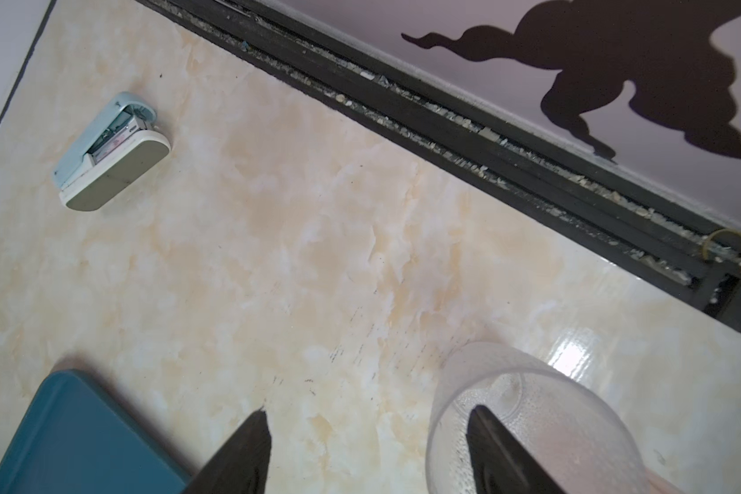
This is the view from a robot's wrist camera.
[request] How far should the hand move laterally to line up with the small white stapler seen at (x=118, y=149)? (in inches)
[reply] The lateral shift required before the jaws line up with the small white stapler seen at (x=118, y=149) is 8.4 inches to the left.
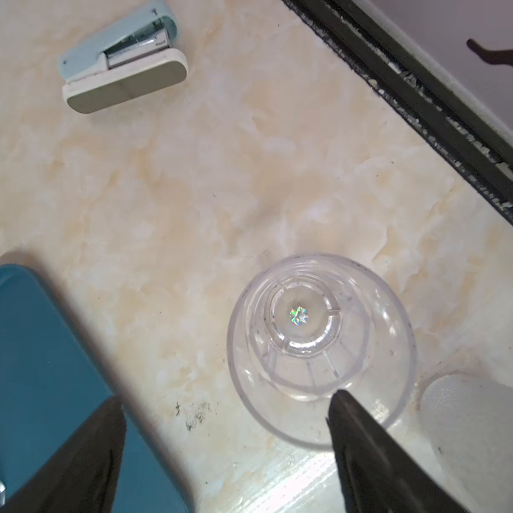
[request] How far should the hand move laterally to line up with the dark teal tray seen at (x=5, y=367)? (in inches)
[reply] The lateral shift required before the jaws line up with the dark teal tray seen at (x=5, y=367) is 8.0 inches to the left.
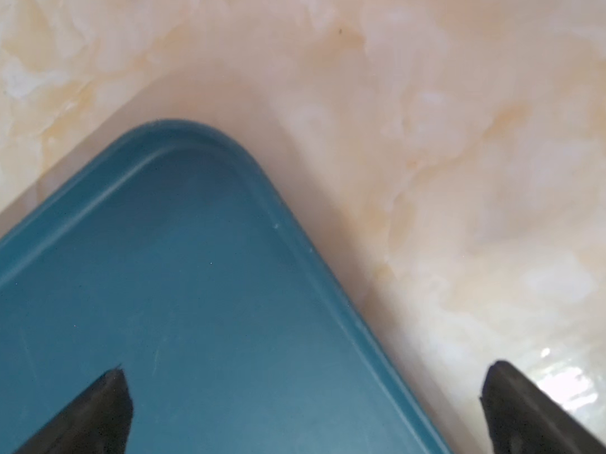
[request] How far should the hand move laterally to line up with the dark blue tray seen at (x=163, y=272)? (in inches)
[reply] The lateral shift required before the jaws line up with the dark blue tray seen at (x=163, y=272) is 2.1 inches to the left.
